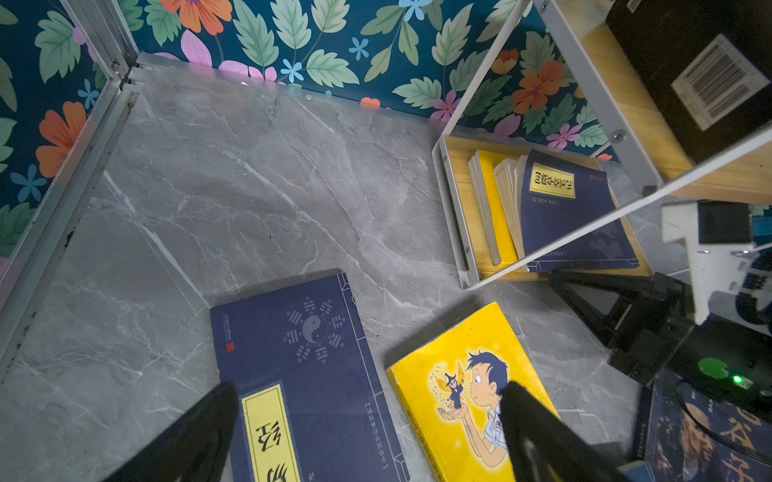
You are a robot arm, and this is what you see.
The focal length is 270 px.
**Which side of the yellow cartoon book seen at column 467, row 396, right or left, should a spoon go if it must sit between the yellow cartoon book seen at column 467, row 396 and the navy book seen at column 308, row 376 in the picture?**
left

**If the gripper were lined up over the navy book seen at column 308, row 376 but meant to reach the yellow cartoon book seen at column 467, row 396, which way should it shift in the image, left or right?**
right

